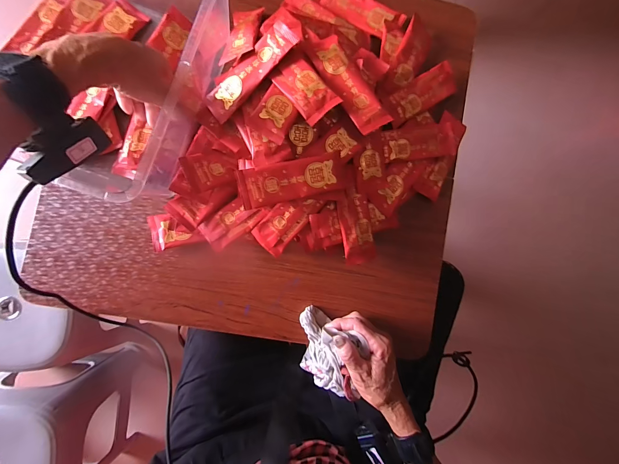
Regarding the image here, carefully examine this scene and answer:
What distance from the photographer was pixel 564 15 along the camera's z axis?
1.349m

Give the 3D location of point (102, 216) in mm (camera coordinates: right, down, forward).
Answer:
(-282, -21, 398)

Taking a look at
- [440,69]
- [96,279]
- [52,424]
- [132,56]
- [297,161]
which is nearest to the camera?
[132,56]

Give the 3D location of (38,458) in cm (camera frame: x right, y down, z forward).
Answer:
(-54.6, 45.8, 59.0)

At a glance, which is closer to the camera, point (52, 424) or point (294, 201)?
point (294, 201)

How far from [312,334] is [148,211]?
283 millimetres

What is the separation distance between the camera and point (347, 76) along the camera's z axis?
1.177 ft

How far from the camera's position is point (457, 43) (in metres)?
0.469

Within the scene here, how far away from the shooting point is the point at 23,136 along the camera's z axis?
208mm

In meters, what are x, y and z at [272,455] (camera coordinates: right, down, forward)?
(-0.045, 0.273, 0.355)

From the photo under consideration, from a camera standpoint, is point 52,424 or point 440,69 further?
point 52,424

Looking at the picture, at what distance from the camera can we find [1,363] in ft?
1.892

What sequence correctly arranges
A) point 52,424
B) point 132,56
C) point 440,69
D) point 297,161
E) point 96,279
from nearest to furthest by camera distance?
point 132,56 → point 297,161 → point 96,279 → point 440,69 → point 52,424

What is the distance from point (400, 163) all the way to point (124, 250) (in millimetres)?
404

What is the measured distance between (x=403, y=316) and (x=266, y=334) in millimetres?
205

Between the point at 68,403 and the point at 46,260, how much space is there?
0.458m

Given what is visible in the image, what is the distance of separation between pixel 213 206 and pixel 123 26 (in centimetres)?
27.7

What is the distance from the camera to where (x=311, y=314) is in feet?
1.347

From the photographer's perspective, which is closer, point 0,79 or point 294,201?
point 0,79

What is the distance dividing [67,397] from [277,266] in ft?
2.013

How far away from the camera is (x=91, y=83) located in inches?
9.58

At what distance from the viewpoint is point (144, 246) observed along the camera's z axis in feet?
1.326

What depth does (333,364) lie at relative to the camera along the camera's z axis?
375 millimetres
